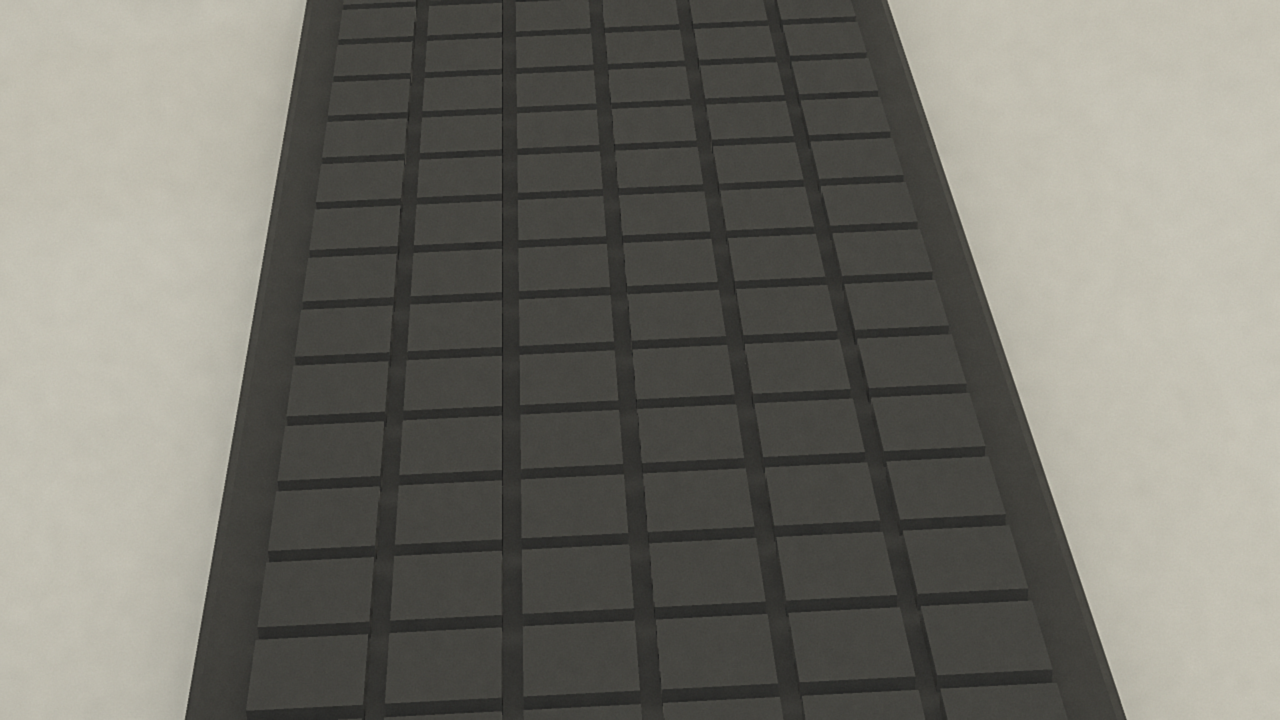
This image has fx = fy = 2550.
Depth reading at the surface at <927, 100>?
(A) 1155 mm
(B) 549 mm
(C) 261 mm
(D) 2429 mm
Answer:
B
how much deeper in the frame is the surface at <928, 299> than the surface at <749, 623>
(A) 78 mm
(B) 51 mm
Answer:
A
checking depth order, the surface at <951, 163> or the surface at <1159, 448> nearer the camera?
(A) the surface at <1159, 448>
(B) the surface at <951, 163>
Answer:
A
